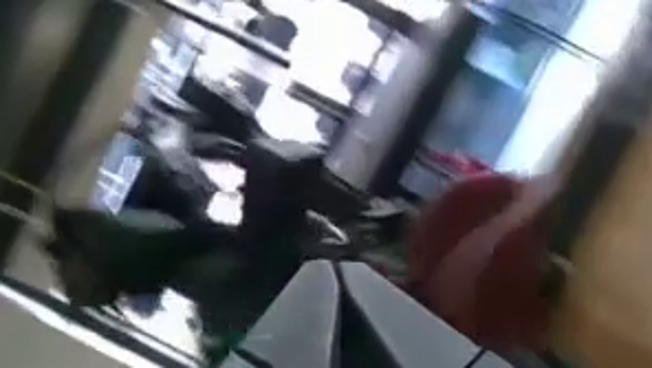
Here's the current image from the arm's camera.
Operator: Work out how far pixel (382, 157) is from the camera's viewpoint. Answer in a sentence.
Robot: The distance from the camera to pixel (382, 157) is 4.0 ft.
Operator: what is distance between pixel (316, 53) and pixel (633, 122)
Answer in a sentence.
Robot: A straight line from pixel (316, 53) to pixel (633, 122) would be 8.9 ft long.
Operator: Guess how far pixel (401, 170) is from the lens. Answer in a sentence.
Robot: From the viewpoint of this photo, pixel (401, 170) is 4.0 ft away.
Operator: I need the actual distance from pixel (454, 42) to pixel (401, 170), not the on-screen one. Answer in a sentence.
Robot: The distance of pixel (454, 42) from pixel (401, 170) is about 0.8 ft.
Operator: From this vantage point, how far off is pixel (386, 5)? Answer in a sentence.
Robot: The photo places pixel (386, 5) at a depth of 11.0 ft.
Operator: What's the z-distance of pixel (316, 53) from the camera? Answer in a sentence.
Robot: Seen from the camera, pixel (316, 53) lies at a depth of 11.0 ft.
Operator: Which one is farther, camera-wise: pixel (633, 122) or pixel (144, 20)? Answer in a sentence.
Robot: Out of pixel (633, 122) and pixel (144, 20), the one further from the camera is pixel (144, 20).
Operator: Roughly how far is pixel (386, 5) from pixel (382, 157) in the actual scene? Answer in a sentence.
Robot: A straight line from pixel (386, 5) to pixel (382, 157) would be 7.4 ft long.
